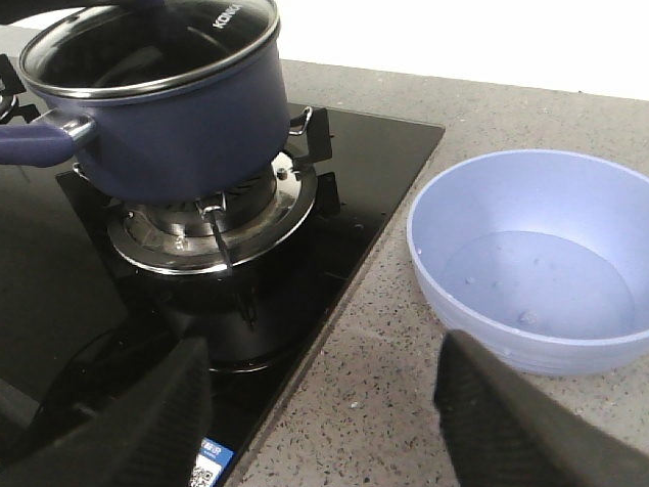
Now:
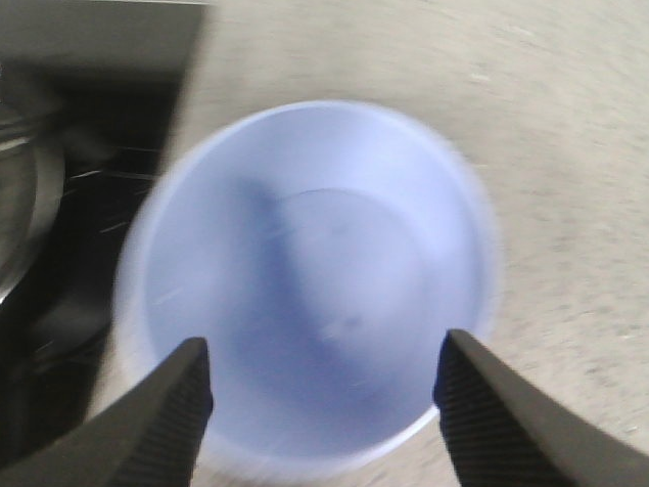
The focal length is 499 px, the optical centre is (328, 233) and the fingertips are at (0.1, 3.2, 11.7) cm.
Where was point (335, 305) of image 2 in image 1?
[531, 302]
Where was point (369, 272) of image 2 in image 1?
[572, 291]
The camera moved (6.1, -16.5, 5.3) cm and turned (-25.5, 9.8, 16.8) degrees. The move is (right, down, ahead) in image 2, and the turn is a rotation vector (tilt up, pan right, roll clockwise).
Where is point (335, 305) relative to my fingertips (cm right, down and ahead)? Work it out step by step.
Match in image 1: (531, 302)
Lens distortion: small
Corrected for the turn = (531, 302) rotated by (25.5, -9.8, -16.8) degrees = (424, 28)
Shift in y = 28 - 305 = -277 px
Pixels from centre = 28 - 233 = -205 px
Depth = (focal length · move down - pixels from centre · move ahead) / shift = (499 · (-16.5) - (-205) · 5.3) / (-277) = (-8233.5 - (-1086.5)) / (-277) = -7147 / (-277) = 25.8 cm
Right of the camera = (x - centre x) · depth / focal length = (335 - 328) · 25.8 / 499 = 0.4 cm
Down from the camera = (y - centre y) · depth / focal length = (305 - 233) · 25.8 / 499 = 3.7 cm
Offset = (right, down, depth) - fingertips = (0.4, 3.7, 25.8) - (0.1, 3.2, 11.7) = (0.3, 0.5, 14.1) cm
Between the fingers? no
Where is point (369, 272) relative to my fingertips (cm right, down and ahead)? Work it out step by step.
Match in image 1: (572, 291)
Lens distortion: small
Corrected for the turn = (572, 291) rotated by (25.5, -9.8, -16.8) degrees = (461, 5)
Shift in y = 5 - 272 = -267 px
Pixels from centre = 5 - 233 = -228 px
Depth = (focal length · move down - pixels from centre · move ahead) / shift = (499 · (-16.5) - (-228) · 5.3) / (-267) = (-8233.5 - (-1208.4)) / (-267) = -7025.1 / (-267) = 26.3 cm
Right of the camera = (x - centre x) · depth / focal length = (369 - 328) · 26.3 / 499 = 2.2 cm
Down from the camera = (y - centre y) · depth / focal length = (272 - 233) · 26.3 / 499 = 2.1 cm
Offset = (right, down, depth) - fingertips = (2.2, 2.1, 26.3) - (0.1, 3.2, 11.7) = (2.1, -1.1, 14.6) cm
Between the fingers? no
